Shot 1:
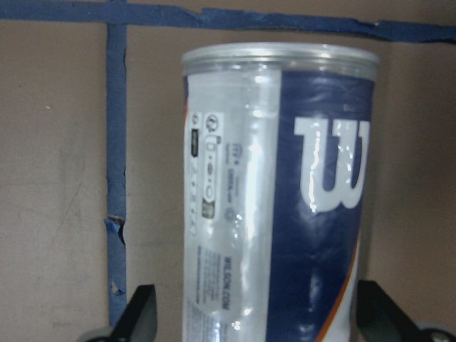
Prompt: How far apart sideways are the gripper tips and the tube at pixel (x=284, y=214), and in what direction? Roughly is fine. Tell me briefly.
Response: Approximately 6 mm right.

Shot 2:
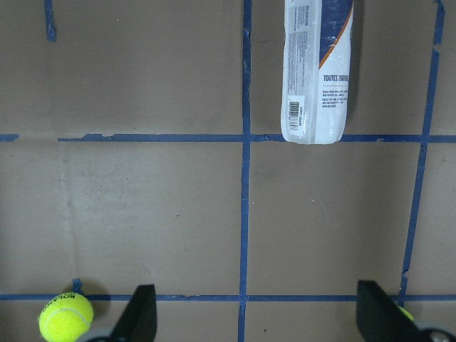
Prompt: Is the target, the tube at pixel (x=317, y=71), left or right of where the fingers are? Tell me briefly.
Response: Right, as far as I can tell.

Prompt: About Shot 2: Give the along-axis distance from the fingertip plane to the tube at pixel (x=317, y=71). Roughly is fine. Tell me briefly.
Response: 203 mm or so.

